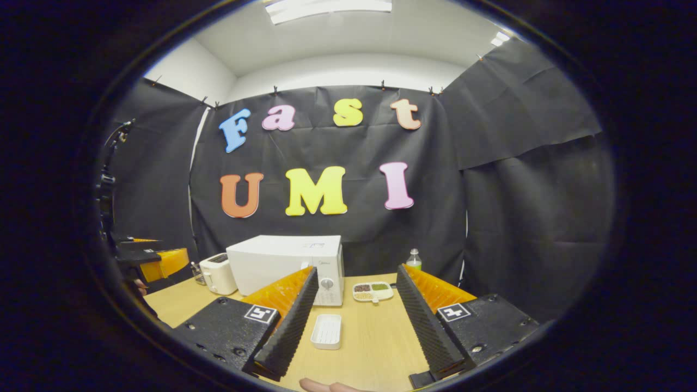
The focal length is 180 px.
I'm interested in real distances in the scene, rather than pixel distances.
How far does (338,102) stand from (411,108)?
51.4 centimetres

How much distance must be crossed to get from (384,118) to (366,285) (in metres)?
1.10

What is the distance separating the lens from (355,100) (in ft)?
3.35

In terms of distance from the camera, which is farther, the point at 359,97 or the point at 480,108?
the point at 359,97

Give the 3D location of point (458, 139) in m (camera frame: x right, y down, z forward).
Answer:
(0.697, -0.449, 0.915)

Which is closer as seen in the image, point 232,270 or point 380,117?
point 232,270

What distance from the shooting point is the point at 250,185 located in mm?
884

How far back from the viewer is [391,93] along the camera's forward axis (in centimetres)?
105.4

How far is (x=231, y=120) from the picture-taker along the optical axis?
830mm

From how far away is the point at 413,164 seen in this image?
3.119 ft

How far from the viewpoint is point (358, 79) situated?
42.69 inches

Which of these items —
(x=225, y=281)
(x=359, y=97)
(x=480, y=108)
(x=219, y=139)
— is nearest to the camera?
(x=225, y=281)

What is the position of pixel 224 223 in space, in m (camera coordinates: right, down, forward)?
(-0.752, 0.159, 0.823)

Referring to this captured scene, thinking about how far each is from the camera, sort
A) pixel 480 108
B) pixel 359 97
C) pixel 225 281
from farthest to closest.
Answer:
pixel 359 97
pixel 480 108
pixel 225 281

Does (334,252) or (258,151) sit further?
(258,151)

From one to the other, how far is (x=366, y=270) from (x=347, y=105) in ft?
3.89

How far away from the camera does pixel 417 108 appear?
40.32 inches

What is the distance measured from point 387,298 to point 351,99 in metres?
1.31

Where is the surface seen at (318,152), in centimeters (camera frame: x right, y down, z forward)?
(-19.6, -31.7, 98.6)

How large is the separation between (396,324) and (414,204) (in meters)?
0.71

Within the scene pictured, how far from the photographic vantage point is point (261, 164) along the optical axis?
913mm

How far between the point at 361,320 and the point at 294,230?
0.66m

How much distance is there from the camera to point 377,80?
109.2 centimetres
